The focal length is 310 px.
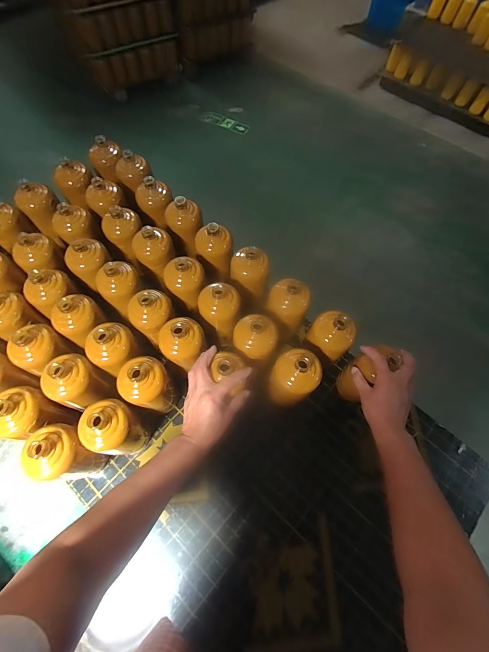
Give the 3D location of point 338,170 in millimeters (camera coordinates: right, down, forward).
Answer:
(697, -1154, 2263)

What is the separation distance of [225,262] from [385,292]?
49.92 inches

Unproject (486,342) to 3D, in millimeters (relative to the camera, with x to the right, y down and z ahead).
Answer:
(1145, 79, 1446)

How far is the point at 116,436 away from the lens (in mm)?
475

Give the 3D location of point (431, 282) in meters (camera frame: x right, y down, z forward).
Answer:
(0.918, -0.212, 1.499)

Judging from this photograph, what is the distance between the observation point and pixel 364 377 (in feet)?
1.740

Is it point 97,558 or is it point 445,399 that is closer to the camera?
point 97,558

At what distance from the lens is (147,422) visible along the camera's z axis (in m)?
0.628

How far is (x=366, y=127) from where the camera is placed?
211.3cm

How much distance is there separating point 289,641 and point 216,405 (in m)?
0.408

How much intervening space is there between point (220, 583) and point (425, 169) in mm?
2564

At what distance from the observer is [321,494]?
1.947 feet

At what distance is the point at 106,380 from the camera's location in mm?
579

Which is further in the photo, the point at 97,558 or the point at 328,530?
the point at 328,530

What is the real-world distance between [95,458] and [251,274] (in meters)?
0.466

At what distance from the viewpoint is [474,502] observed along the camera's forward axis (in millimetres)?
590

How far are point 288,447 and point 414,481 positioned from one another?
0.266 meters

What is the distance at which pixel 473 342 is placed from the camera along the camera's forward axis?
1.496 m

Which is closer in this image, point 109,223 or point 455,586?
point 455,586

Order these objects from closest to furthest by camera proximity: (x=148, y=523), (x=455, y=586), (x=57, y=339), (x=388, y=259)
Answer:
(x=455, y=586)
(x=148, y=523)
(x=57, y=339)
(x=388, y=259)

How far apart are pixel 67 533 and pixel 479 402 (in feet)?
5.557

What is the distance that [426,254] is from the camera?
1592 mm

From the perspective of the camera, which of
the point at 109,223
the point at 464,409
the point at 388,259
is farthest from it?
the point at 388,259
